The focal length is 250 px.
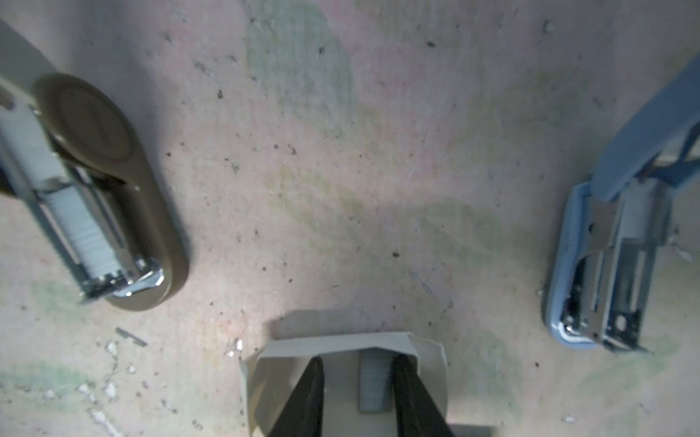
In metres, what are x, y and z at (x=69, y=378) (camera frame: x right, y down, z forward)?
(-0.110, 0.054, 0.094)

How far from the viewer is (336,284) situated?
94mm

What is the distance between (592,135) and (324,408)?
0.138 meters

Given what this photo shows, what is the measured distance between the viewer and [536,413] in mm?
105

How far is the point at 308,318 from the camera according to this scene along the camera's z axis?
95 millimetres

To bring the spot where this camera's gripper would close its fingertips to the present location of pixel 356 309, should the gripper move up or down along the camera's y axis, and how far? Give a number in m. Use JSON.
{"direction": "up", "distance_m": 0.021}

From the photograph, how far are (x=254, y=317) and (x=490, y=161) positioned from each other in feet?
0.342

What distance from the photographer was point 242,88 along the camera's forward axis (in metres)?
0.084

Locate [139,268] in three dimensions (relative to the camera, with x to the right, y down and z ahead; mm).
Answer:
(-68, 12, 77)

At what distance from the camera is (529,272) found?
0.097 meters

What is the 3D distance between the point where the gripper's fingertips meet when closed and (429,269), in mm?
46

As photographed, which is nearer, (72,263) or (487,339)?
(72,263)

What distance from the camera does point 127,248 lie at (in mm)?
76

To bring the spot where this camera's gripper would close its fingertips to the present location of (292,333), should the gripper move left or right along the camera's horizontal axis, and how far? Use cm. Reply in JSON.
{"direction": "left", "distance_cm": 2.3}

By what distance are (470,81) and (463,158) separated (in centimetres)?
2.5

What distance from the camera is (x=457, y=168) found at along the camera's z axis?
0.090 m

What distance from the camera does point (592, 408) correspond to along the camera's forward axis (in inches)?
4.17

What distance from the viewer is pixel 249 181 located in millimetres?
88

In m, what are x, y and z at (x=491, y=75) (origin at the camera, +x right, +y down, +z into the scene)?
(0.048, -0.051, 0.087)

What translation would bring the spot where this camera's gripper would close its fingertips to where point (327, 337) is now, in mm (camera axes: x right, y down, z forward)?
(-10, -11, 2)

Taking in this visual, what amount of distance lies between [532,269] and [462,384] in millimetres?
52

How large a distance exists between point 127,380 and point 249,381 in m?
0.049
